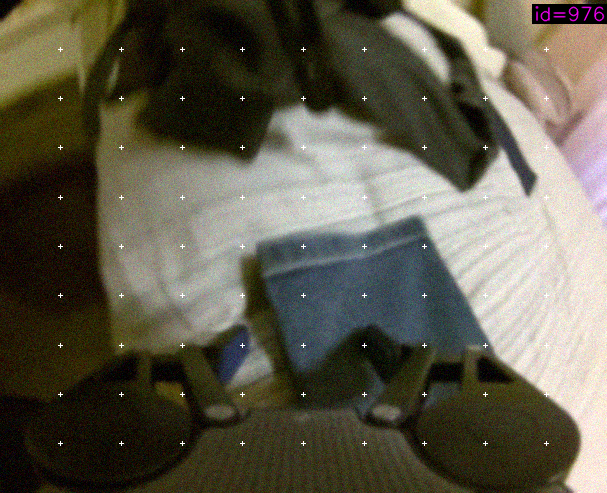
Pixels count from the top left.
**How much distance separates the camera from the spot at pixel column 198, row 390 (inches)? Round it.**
3 inches

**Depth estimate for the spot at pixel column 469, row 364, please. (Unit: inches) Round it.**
3 inches

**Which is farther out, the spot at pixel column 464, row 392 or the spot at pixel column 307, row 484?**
the spot at pixel column 464, row 392

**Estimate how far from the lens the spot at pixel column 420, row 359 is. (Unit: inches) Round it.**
3 inches

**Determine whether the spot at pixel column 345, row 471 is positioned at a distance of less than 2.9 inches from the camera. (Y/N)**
Y

